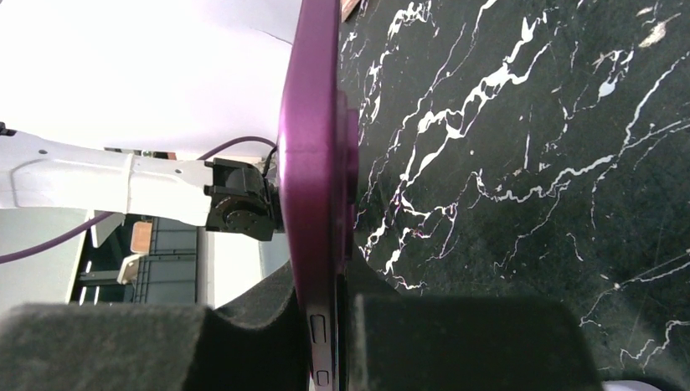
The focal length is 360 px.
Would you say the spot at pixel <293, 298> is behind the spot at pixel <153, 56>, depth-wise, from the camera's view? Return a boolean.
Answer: False
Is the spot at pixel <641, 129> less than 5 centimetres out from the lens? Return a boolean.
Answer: False
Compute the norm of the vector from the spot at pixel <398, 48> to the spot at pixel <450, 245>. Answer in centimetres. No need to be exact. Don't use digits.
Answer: Eighteen centimetres
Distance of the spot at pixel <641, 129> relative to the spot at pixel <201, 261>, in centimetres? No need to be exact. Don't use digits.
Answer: Two hundred fifty-two centimetres
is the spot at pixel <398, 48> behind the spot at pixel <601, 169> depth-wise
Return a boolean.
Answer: True
